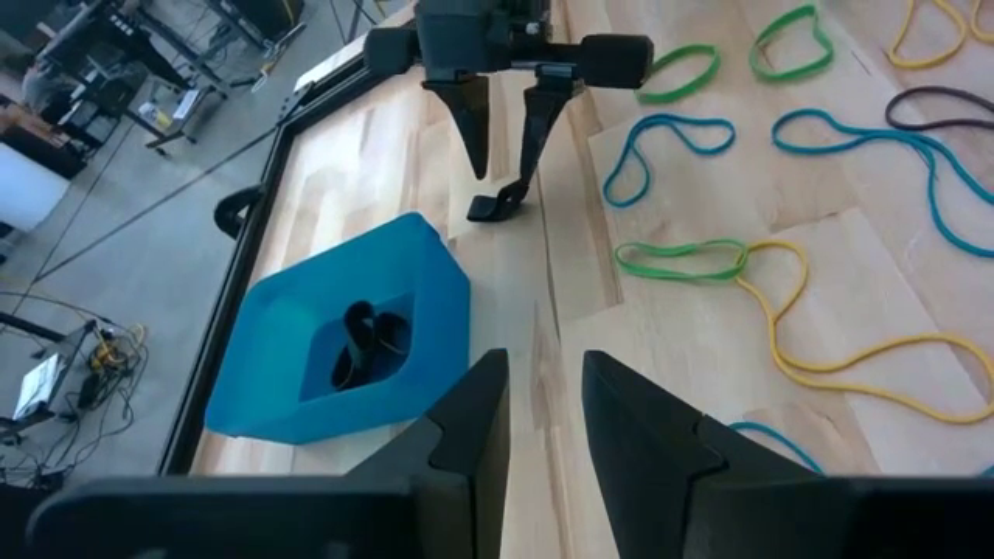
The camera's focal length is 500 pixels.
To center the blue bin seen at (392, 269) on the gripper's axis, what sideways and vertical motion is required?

left 9.5 centimetres, down 6.6 centimetres

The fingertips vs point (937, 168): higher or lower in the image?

lower

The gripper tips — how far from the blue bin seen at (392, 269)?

approximately 29.3 centimetres

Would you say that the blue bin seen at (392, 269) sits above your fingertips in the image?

yes

